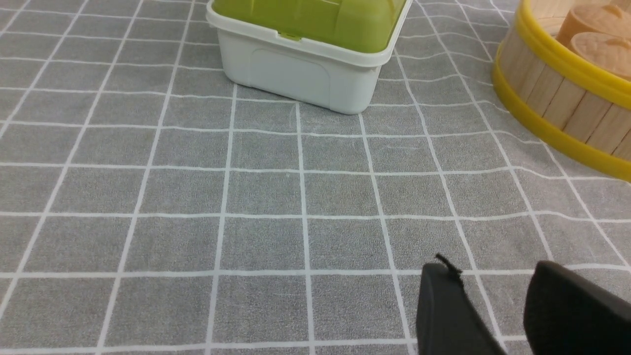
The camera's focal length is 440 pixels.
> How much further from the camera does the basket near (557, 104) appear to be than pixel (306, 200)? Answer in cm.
5.3 cm
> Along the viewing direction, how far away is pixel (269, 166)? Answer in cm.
29.6 cm
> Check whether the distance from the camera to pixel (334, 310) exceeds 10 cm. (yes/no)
yes
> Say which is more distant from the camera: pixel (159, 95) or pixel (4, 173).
pixel (159, 95)
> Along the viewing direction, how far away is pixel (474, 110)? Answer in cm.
37.6 cm
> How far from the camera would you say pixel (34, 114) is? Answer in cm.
30.2 cm
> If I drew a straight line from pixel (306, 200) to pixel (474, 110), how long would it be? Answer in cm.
18.5 cm
